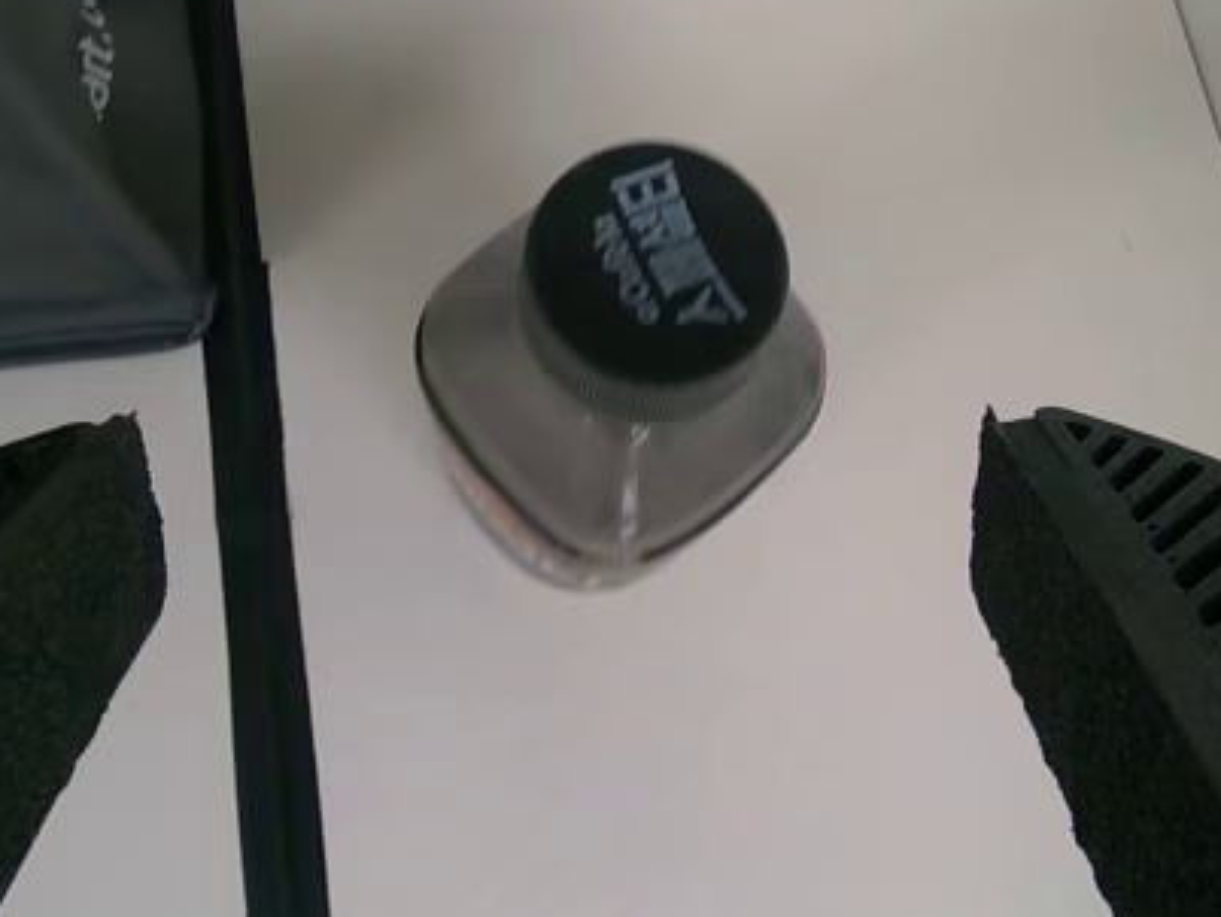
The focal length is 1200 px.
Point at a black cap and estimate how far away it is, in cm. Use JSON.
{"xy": [654, 253], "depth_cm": 17.4}
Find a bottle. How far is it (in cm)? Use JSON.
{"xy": [621, 359], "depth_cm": 16.9}
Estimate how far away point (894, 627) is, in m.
0.330
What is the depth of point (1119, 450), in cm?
10.4
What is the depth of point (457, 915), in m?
0.296
